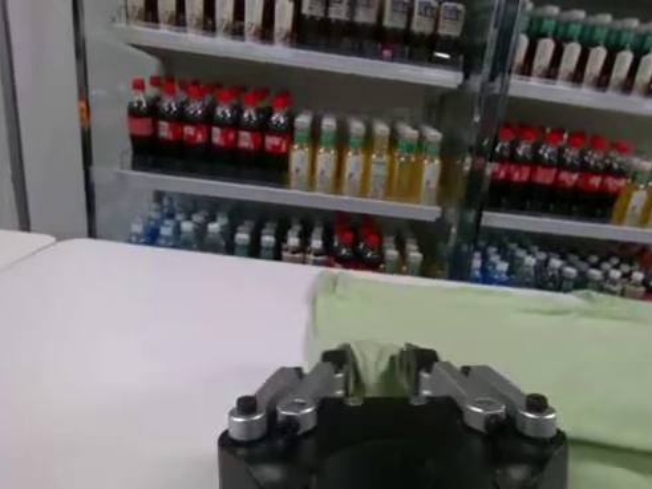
- Estimate how far from the lens the surface at (584, 270) is.
[a] 0.62 meters
[b] 2.77 meters
[c] 1.31 meters
[d] 5.84 meters
- [c]
- Say how far the surface at (470, 164) is from the surface at (203, 359).
[a] 1.54 meters
[b] 0.95 meters
- [b]
- What's the extra depth of the surface at (69, 51) beyond the surface at (203, 359)?
[a] 5.15 meters
[b] 3.32 meters
[c] 2.14 meters
[d] 1.38 meters
- [d]
- Which one is deeper in the image, the surface at (335, 226) or the surface at (452, 352)?
[a] the surface at (452, 352)
[b] the surface at (335, 226)
- [b]
- Where along the depth axis is the surface at (470, 164), counting from the camera?
[a] 1.11 meters
[b] 0.54 meters
- [a]
- Does the surface at (174, 222) fall at a range of less than 1 meter from the camera?
[a] Yes
[b] No
- [b]
